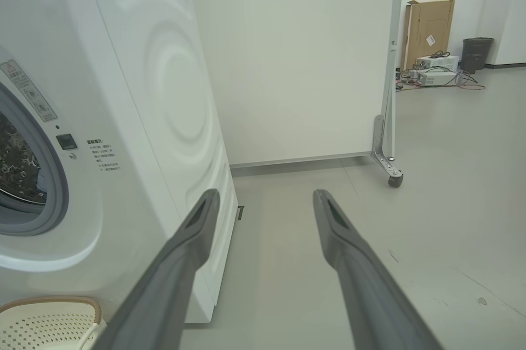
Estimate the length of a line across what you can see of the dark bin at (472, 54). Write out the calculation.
Real size ≈ 27.2 cm
Opposite edges: (462, 53), (487, 56)
Apparent size = √((487 − 462)² + (56 − 53)²) = 25 px
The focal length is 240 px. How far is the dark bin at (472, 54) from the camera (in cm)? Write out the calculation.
Distance = focal length × real size / apparent size = 240 × 27.2 / 25 = 261.1 cm
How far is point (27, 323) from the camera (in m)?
0.54
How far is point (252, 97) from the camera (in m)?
0.94
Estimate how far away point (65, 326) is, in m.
0.56
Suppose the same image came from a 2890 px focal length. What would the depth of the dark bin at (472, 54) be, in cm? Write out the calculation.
Distance = focal length × real size / apparent size = 2890 × 27.2 / 25 = 3144.3 cm
